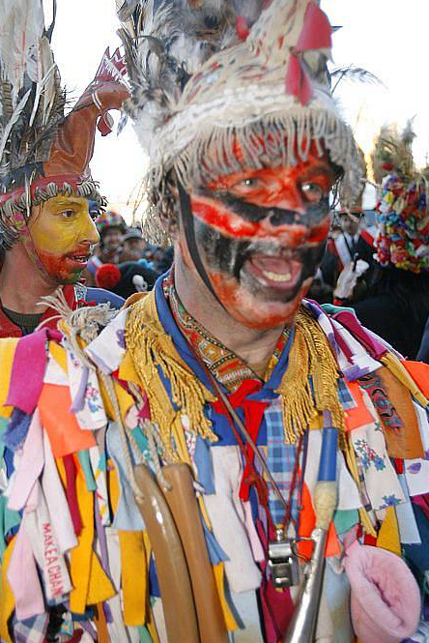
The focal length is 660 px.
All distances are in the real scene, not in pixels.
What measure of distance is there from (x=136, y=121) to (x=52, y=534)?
3.07ft

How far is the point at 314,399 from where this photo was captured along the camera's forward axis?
1.60 m

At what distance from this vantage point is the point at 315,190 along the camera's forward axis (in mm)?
1432

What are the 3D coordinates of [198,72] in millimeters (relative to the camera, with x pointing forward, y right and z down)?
(1425, -34, -536)

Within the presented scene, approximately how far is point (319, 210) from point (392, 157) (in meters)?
3.33

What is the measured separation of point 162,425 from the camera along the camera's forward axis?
4.87 feet

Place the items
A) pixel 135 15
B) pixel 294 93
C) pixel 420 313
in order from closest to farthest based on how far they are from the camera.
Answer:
pixel 294 93, pixel 135 15, pixel 420 313

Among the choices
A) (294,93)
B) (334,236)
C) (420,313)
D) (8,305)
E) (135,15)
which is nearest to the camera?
(294,93)

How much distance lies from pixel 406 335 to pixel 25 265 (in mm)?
2361

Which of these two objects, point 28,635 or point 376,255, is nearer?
point 28,635

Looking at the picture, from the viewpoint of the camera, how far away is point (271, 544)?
1.44 metres

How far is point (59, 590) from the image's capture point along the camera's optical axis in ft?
4.42

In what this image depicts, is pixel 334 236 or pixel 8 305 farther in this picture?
pixel 334 236

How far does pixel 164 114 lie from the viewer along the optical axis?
58.1 inches

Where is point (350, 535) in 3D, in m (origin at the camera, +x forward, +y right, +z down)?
(1.53, 0.31, 0.50)

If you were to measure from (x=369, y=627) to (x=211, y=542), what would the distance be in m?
0.38

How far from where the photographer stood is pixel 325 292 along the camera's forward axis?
17.6ft

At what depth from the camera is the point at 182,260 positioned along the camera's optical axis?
1.56 metres

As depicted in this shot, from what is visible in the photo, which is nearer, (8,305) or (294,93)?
(294,93)

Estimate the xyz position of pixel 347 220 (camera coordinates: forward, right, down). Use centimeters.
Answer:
(765, 154, -116)

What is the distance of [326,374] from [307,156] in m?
0.55

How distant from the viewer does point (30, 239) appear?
3.16m

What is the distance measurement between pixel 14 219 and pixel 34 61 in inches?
28.3
